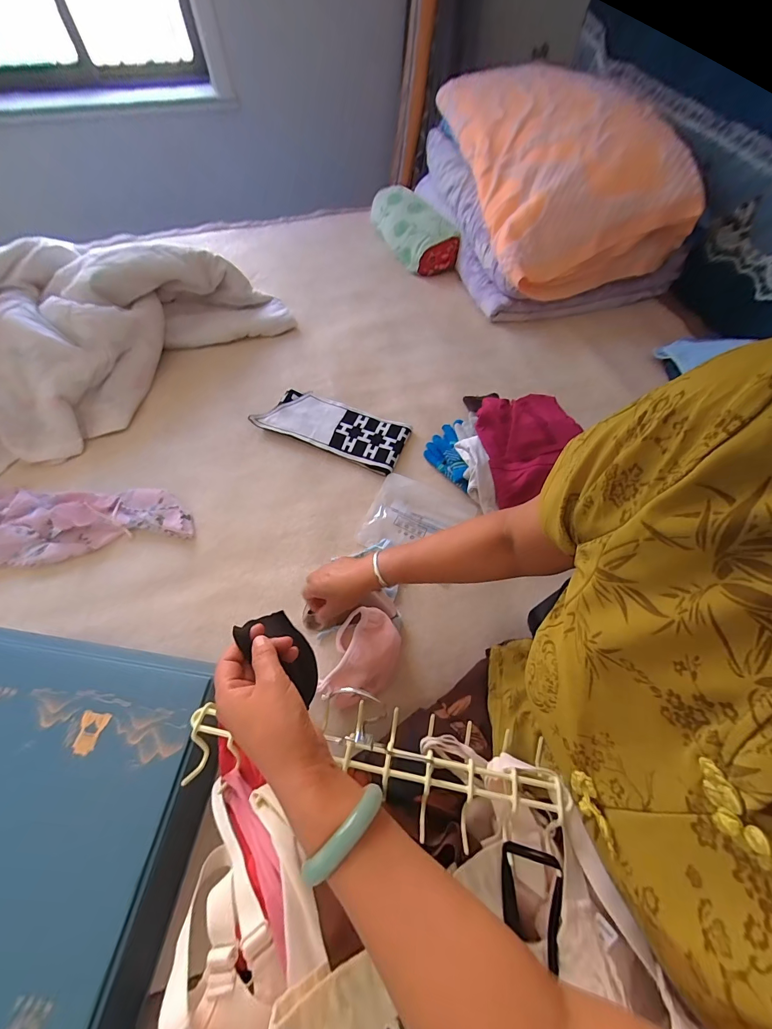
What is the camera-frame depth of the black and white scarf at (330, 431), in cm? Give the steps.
Opposite edges: (250, 416), (394, 469)
Physical span parallel to the image plane: about 31.1 cm
Span in the image = sqrt((394 - 250)^2 + (469 - 416)^2) = 153 px
Focal length: about 370 px
Depth = focal length * physical span / span in the image = 370 * 31.1 / 153 = 75.2 cm
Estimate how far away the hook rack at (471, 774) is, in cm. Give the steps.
Opposite edges: (190, 723), (571, 808)
Physical span parallel to the image plane: about 37.8 cm
Span in the image = sqrt((571 - 190)^2 + (808 - 723)^2) = 390 px
Depth = focal length * physical span / span in the image = 370 * 37.8 / 390 = 35.9 cm
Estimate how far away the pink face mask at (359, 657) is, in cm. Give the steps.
Opposite edges: (379, 608), (344, 707)
Physical span parallel to the image plane: about 15.0 cm
Span in the image = sqrt((379 - 344)^2 + (707 - 608)^2) = 105 px
Depth = focal length * physical span / span in the image = 370 * 15.0 / 105 = 52.9 cm
